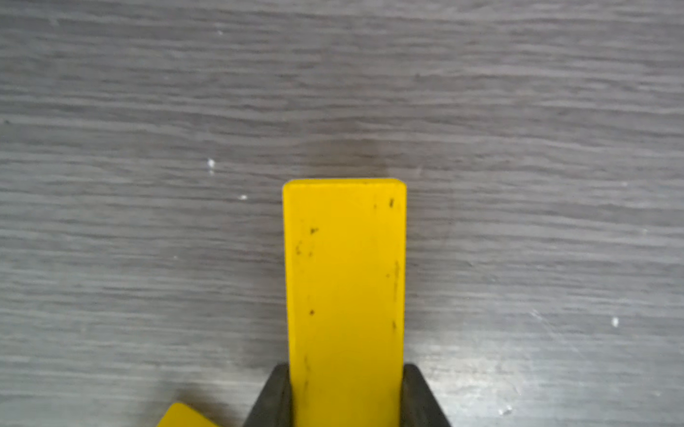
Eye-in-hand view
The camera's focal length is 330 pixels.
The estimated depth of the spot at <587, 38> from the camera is 8 centimeters.
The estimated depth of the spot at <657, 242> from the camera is 9 centimeters.
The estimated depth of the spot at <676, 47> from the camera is 8 centimeters.
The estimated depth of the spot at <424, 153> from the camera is 9 centimeters.
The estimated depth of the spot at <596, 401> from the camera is 10 centimeters.
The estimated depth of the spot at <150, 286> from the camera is 9 centimeters.
